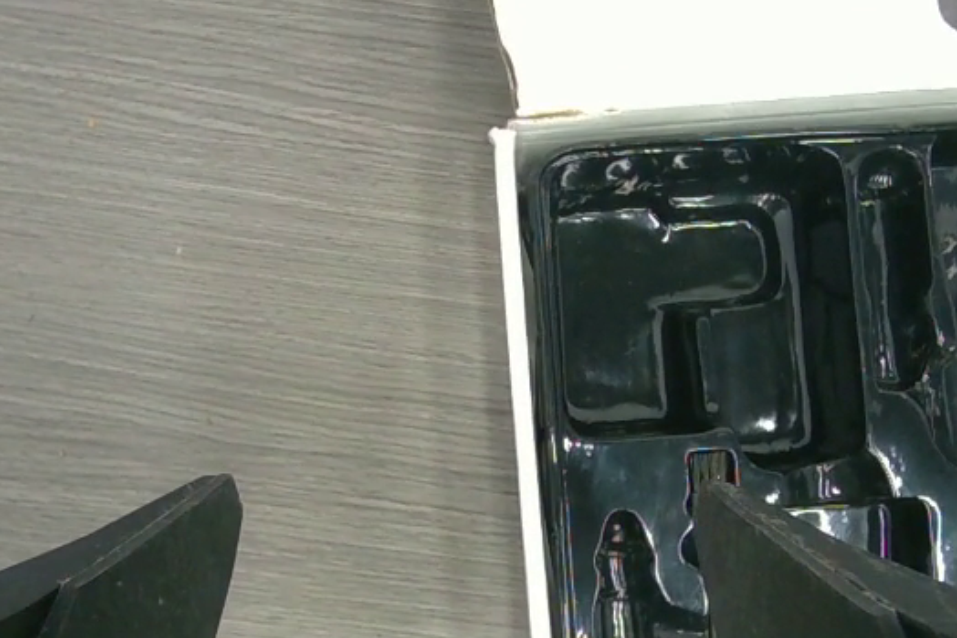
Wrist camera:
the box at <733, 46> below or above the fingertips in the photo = above
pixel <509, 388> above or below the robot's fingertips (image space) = above
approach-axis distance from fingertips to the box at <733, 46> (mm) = 168
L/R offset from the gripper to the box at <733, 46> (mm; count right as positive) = 86
